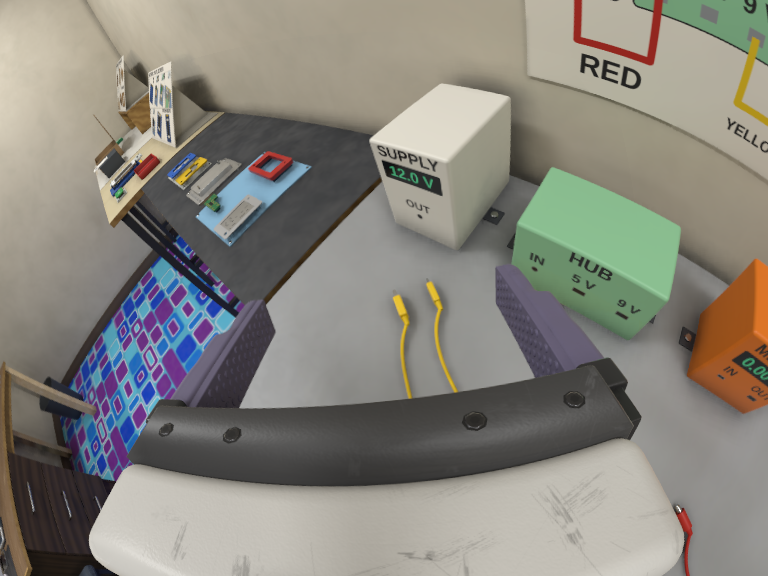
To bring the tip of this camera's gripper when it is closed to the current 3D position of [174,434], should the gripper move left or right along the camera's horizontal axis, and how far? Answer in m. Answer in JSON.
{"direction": "left", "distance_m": 0.047}

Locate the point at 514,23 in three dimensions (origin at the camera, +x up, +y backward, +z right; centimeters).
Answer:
(29.2, -25.5, 14.4)

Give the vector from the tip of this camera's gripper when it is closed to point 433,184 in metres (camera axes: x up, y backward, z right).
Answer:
(0.111, -0.163, 0.052)

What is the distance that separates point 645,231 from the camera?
0.779ft

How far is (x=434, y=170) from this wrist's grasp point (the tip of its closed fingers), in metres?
0.193

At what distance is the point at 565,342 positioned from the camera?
86 millimetres

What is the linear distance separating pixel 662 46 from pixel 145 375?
7.372 ft

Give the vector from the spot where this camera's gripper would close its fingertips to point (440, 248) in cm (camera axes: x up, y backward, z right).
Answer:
(5.5, -24.7, 7.3)

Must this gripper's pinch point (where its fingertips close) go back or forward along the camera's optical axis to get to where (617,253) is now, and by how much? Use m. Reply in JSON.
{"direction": "forward", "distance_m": 0.083}

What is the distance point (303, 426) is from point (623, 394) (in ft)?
0.255

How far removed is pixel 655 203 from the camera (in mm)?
303

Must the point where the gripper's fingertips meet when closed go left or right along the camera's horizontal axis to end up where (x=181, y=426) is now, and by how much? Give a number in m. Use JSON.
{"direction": "left", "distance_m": 0.046}

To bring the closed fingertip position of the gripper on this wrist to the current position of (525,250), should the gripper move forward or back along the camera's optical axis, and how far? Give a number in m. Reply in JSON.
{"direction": "forward", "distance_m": 0.146}

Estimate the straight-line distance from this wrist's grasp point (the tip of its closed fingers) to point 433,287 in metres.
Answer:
0.215

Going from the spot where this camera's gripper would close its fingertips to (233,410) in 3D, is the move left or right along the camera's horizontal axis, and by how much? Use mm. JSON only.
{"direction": "left", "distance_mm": 33}

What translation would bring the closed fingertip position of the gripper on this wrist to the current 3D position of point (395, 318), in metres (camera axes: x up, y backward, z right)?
(-0.028, -0.213, 0.015)

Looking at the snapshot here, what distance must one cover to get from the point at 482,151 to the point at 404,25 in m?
0.224

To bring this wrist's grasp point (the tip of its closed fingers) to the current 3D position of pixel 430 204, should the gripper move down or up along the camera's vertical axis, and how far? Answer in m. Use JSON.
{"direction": "up", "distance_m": 0.098}

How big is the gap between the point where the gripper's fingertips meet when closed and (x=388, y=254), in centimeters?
26.6

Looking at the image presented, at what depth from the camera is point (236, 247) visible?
500 millimetres
